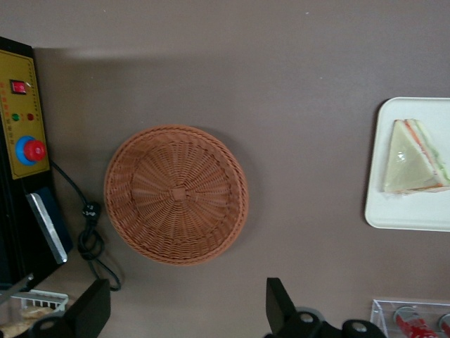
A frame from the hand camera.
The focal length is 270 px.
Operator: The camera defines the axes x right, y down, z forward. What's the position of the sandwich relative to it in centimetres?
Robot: 33.5, -0.7, 48.1
